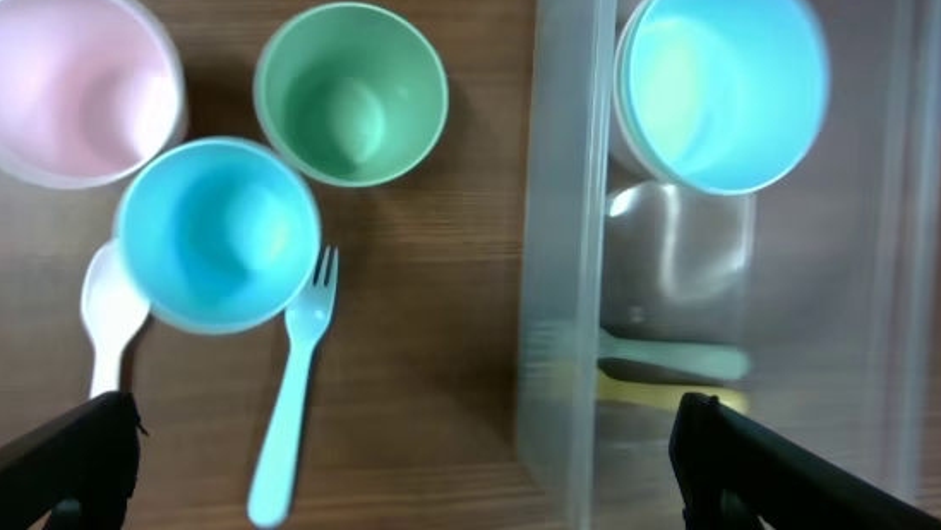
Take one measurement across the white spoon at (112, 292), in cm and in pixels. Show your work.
True size: about 6.7 cm
Opposite edges: (108, 243), (121, 371)
Size in pixels = sqrt((121 - 108)^2 + (371 - 243)^2) = 129 px
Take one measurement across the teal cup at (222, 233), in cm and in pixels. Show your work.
True size: about 7.6 cm
Opposite edges: (132, 279), (308, 190)
Size in pixels = sqrt((308 - 132)^2 + (279 - 190)^2) = 197 px
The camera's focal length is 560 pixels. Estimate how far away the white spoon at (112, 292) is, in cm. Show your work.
Depth = focal length * true size / size in pixels = 560 * 6.7 / 129 = 29.1 cm
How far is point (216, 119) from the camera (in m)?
0.298
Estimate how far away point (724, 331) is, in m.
0.366
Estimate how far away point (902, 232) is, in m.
0.394
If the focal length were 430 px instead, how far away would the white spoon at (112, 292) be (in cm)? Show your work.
Depth = focal length * true size / size in pixels = 430 * 6.7 / 129 = 22.3 cm
